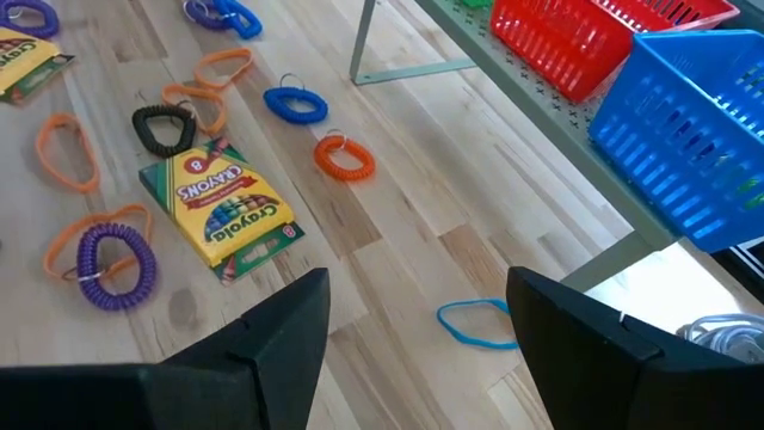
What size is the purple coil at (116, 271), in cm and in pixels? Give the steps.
Physical size ≈ 5.7 cm
Edge pixels: (116, 223), (116, 309)
Size in pixels = 309 - 223 = 86 px
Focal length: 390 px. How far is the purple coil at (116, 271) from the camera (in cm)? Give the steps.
Distance = focal length × physical size / size in pixels = 390 × 5.7 / 86 = 25.8 cm
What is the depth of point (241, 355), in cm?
5.9
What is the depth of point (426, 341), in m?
0.28
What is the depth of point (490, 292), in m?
0.32
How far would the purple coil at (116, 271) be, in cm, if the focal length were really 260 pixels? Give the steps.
Distance = focal length × physical size / size in pixels = 260 × 5.7 / 86 = 17.2 cm
